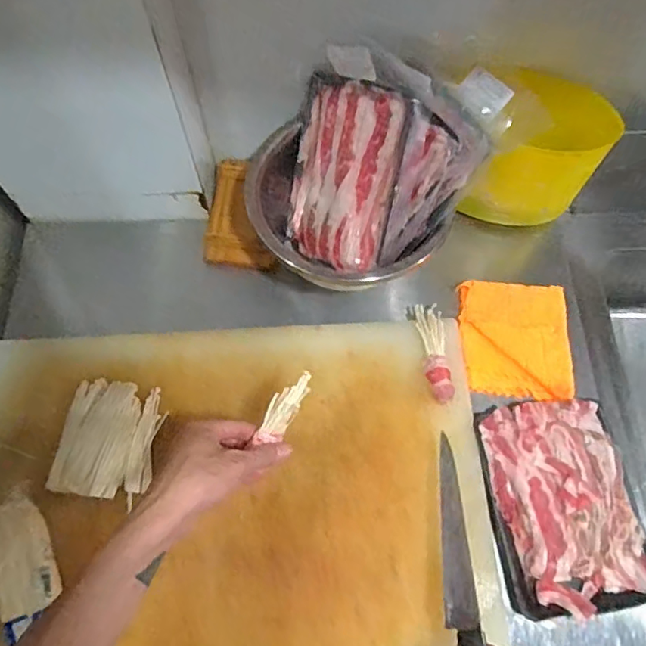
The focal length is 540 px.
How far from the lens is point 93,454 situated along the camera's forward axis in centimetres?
59.0

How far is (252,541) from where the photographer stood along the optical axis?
23.58 inches

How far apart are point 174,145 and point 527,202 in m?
0.463

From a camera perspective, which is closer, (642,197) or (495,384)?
(495,384)

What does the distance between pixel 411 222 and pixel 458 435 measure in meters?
0.255

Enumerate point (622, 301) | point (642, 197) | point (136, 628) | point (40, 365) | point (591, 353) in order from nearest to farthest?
1. point (136, 628)
2. point (40, 365)
3. point (591, 353)
4. point (642, 197)
5. point (622, 301)

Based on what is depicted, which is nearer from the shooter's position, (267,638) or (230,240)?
(267,638)

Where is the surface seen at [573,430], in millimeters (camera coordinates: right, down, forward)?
(289, 124, 626)

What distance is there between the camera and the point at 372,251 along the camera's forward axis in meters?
0.657

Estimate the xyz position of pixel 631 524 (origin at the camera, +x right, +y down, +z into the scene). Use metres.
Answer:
(0.337, 0.220, 0.593)

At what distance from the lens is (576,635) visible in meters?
0.574

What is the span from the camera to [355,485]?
2.025ft

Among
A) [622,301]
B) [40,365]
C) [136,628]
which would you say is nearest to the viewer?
[136,628]

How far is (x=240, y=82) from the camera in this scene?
69.3 cm

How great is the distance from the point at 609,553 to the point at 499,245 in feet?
1.512

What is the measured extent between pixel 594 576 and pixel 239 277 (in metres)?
0.601

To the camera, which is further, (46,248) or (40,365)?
(46,248)

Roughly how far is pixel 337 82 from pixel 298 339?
30.6 centimetres

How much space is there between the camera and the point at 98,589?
379mm

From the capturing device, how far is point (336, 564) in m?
0.589

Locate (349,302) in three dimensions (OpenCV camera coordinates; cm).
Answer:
(4.0, -3.1, 81.2)

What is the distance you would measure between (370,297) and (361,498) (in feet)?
0.992

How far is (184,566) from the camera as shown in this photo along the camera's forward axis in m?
0.580
